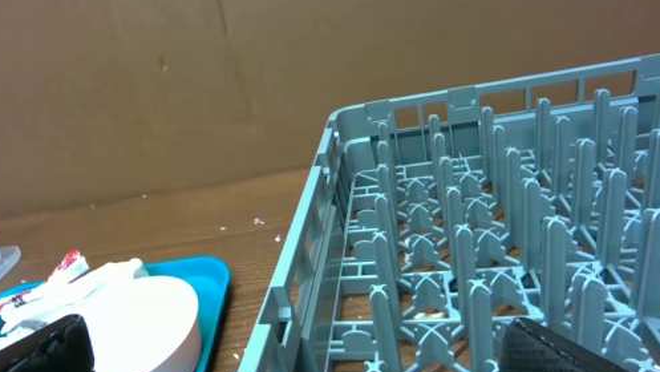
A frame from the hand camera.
Find the distance between point [75, 354] and the camera.
around 8.5cm

When you look at this photo, can you tell me which of the two, point [359, 274] or point [76, 173], is positioned farther away from the camera that took it?
point [76, 173]

At what distance from the camera does point [93, 157] appear?
around 65.8cm

what's the real distance point [202, 243] to point [75, 354]
around 43.8cm

What's the camera depth reading for point [490, 160]?
around 46.9cm

How far does the camera sit from point [531, 102]?
around 49.4cm

